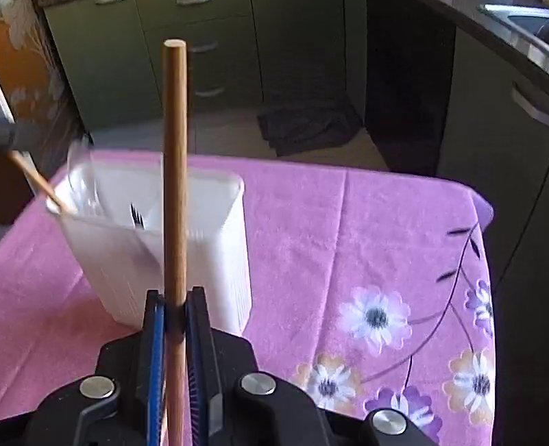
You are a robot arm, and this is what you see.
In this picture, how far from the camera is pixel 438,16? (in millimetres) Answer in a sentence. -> The camera is separated from pixel 438,16 by 919 mm.
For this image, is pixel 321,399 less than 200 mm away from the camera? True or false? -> False
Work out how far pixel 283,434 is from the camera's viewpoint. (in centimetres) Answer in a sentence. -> Pixel 283,434 has a depth from the camera of 7.0 cm.
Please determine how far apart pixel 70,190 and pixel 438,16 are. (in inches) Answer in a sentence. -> Pixel 438,16 lies at a distance from pixel 70,190 of about 38.7 in.
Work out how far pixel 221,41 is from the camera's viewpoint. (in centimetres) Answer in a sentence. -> The estimated depth of pixel 221,41 from the camera is 167.8 cm.
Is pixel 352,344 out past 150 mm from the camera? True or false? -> True
